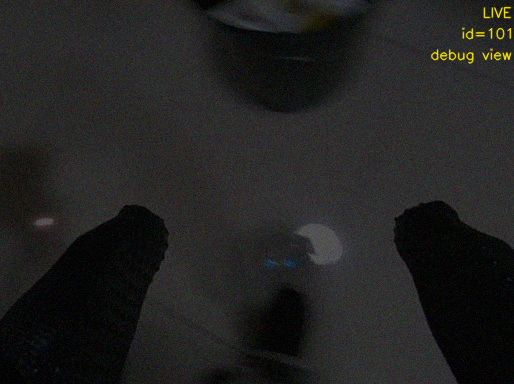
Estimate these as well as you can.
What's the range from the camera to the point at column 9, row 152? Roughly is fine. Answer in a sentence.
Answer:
The camera is 81 centimeters from the point at column 9, row 152.
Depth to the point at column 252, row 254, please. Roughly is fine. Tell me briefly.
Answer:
61 centimeters, roughly.
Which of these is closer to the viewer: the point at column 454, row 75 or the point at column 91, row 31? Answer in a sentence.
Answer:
The point at column 454, row 75 is nearer.
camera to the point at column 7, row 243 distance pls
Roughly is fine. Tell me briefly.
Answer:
Close to 77 centimeters.
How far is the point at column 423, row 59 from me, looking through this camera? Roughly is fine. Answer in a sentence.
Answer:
That's 64 centimeters.
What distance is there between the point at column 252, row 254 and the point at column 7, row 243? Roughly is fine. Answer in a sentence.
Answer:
That's roughly 53 centimeters.
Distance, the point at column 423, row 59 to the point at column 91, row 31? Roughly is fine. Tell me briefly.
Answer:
About 68 centimeters apart.
